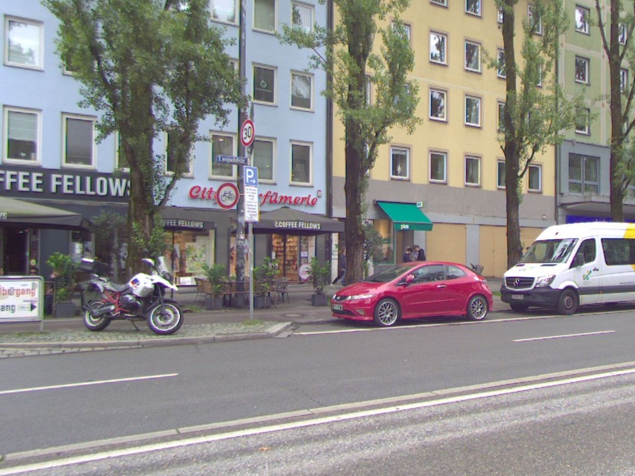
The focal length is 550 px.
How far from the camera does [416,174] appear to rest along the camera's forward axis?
26268mm

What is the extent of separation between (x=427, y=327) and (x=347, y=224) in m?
7.32

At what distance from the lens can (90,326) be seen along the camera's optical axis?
11.0 metres

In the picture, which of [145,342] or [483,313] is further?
[483,313]

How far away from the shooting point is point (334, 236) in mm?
24327

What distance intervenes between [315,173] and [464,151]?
862 cm

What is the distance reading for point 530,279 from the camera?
14547 mm

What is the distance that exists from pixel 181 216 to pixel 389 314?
23.6 ft

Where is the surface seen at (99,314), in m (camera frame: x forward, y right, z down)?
(10.93, -4.13, 1.41)

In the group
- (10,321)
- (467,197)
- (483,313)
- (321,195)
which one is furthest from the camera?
(467,197)

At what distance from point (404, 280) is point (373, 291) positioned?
0.85 meters

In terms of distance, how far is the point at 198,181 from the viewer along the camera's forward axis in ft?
72.0

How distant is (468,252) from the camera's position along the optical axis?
27.5m

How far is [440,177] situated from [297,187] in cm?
779

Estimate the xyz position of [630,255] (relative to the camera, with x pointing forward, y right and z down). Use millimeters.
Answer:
(15757, 9413, 502)

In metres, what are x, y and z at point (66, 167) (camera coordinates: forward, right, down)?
(19.91, -8.59, -2.35)

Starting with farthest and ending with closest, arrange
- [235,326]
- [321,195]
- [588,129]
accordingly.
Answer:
[588,129]
[321,195]
[235,326]

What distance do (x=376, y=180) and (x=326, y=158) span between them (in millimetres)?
2665

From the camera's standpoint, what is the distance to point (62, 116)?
20.1 m

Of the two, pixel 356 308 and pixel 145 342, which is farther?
pixel 356 308

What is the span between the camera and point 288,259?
27434mm

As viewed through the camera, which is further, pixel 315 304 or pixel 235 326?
pixel 315 304

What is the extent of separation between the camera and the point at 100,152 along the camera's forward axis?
67.2 feet
